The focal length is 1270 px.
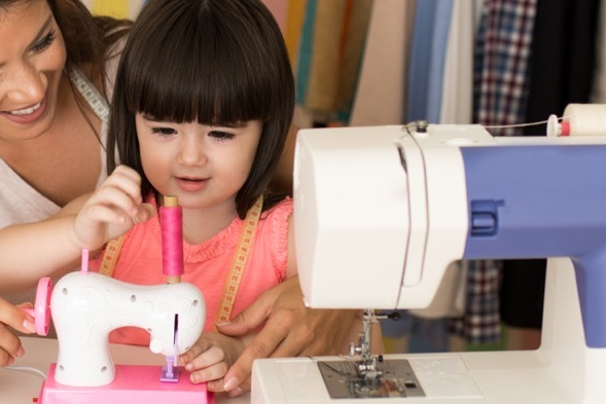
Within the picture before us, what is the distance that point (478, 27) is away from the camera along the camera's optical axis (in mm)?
2439

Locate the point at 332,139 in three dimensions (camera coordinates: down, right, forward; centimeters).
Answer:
(-6, 3, 129)

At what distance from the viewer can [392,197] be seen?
1.23 m

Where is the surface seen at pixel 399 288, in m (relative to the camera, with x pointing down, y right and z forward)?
(0.09, 0.10, 1.27)

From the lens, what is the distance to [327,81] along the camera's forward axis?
8.50ft

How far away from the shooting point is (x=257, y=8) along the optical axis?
176 centimetres

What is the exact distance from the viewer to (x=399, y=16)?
96.3 inches

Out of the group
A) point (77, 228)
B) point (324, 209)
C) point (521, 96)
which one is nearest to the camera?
point (324, 209)

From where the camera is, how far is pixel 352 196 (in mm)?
1231

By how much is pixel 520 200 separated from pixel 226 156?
57cm

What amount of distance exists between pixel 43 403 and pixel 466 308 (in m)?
1.26

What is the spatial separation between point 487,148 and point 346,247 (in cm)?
17

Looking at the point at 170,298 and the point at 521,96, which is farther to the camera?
the point at 521,96

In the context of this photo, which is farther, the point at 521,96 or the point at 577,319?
the point at 521,96

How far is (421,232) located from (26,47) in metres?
0.71

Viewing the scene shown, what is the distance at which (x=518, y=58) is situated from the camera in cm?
239

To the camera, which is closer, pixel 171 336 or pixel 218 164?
pixel 171 336

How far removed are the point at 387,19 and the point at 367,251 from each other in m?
1.27

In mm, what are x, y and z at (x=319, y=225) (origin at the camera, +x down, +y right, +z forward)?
(23, 16, 1229)

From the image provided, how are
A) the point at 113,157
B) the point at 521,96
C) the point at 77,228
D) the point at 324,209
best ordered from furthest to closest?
the point at 521,96 > the point at 113,157 > the point at 77,228 > the point at 324,209

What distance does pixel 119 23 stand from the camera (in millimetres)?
2064

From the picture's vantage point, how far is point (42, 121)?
182 cm

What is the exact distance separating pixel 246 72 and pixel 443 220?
0.55 meters
